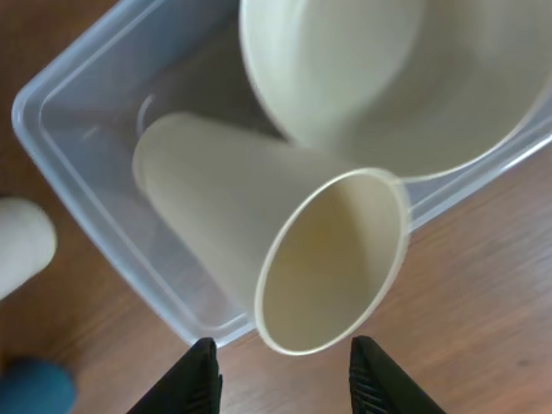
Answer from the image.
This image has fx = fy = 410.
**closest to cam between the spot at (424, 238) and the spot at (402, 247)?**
The spot at (402, 247).

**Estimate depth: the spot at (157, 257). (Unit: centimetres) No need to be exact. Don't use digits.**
Twenty-seven centimetres.

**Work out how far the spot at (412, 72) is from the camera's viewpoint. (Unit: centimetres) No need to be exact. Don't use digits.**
Twenty-seven centimetres.

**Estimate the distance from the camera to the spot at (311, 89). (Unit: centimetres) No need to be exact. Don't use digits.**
Twenty-eight centimetres.

